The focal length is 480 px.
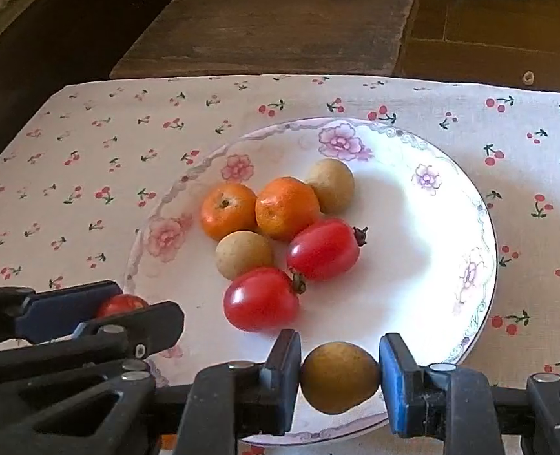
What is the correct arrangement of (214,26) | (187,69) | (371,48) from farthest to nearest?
(214,26)
(187,69)
(371,48)

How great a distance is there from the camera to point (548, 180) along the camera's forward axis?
25.2 cm

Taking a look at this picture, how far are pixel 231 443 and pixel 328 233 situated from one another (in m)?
0.167

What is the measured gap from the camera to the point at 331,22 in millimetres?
403

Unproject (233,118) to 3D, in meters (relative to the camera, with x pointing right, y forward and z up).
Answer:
(-0.035, 0.351, 0.081)

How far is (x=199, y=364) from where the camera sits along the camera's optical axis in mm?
229

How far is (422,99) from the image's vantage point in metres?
0.307

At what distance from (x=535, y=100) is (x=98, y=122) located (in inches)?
13.69

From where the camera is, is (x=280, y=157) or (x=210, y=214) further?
(x=280, y=157)

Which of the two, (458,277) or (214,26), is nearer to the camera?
(458,277)

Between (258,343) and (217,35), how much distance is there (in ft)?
1.030

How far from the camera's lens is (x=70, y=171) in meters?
0.361

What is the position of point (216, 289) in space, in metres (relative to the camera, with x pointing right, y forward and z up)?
(-0.034, 0.255, -0.033)

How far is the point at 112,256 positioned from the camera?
29.6 cm

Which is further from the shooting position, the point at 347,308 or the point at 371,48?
the point at 371,48

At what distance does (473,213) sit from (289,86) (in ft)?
0.620

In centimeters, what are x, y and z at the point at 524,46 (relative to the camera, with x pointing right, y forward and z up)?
(41.2, 70.7, 31.6)

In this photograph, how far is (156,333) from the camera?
172mm

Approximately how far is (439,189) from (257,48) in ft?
0.776

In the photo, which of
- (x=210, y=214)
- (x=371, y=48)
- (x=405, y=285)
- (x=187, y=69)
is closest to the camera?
(x=405, y=285)

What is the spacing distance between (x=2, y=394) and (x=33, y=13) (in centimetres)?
48.4

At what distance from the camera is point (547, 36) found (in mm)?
711

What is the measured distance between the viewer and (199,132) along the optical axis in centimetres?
35.3
